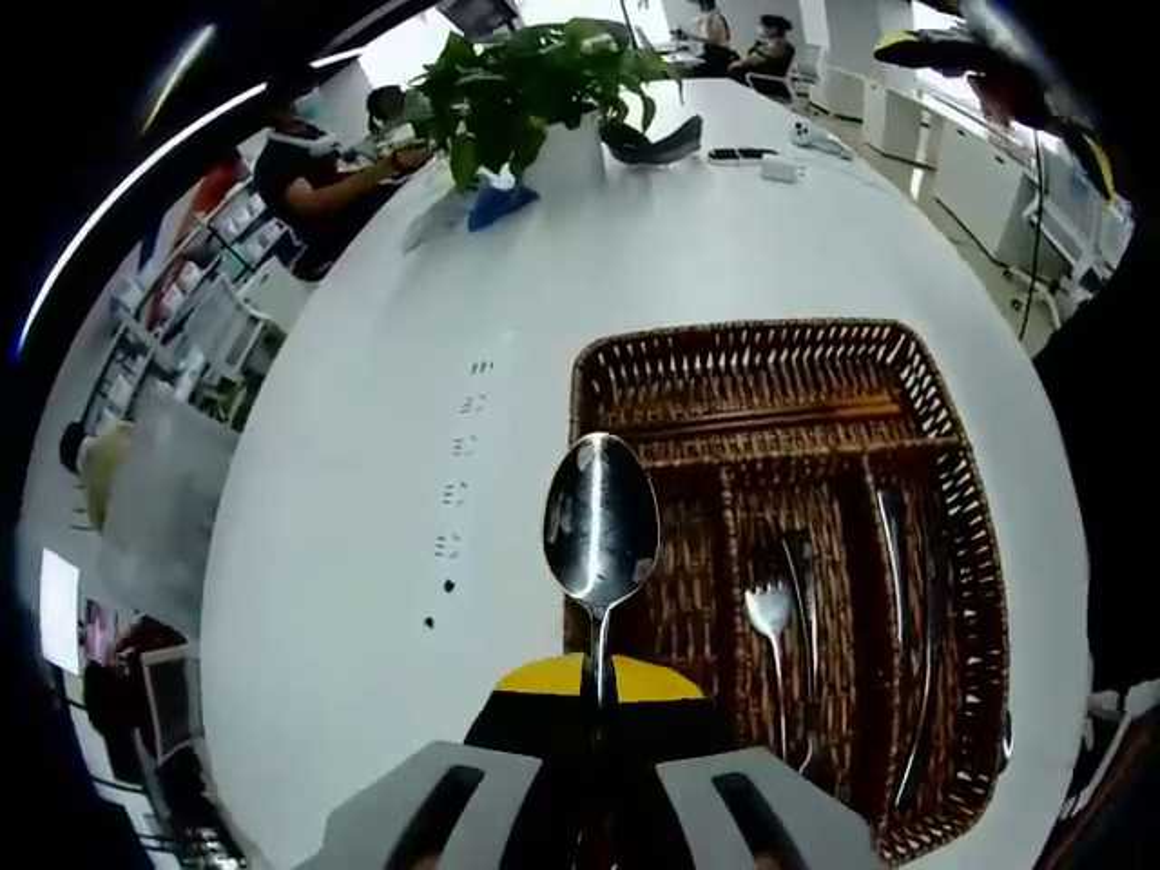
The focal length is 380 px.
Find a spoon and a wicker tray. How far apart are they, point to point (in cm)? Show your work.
Spoon: pixel (602, 521), depth ≈ 12.1 cm
Wicker tray: pixel (763, 426), depth ≈ 23.7 cm
Gap in the image plane ≈ 11.6 cm
Depth gap = 23.7 − 12.1 = 11.6 cm
Straight-line distance = √(gap in the image plane² + depth gap²) = √(11.6² + 11.6²) = 16.4 cm
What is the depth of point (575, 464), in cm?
12.7
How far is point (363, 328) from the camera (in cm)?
44.8
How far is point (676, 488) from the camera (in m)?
0.21
